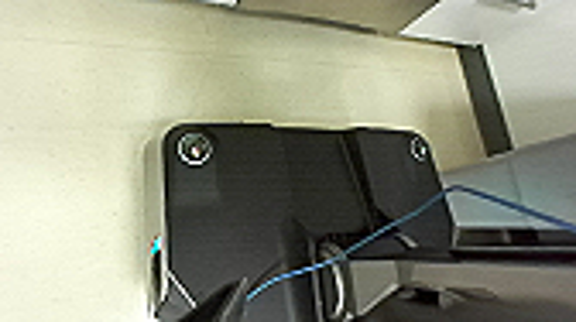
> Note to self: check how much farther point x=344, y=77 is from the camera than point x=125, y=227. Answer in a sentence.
It's 39.5 centimeters deeper.
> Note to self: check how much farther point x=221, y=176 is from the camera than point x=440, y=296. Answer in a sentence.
It's 24.3 centimeters deeper.
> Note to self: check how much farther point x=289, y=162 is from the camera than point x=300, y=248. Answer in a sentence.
It's 11.8 centimeters deeper.
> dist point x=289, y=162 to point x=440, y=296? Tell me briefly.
Straight line: 39.6 centimeters.
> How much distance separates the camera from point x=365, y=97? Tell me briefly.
Roughly 113.6 centimeters.
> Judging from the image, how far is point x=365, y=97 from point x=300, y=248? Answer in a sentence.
I'd say 76.4 centimeters.
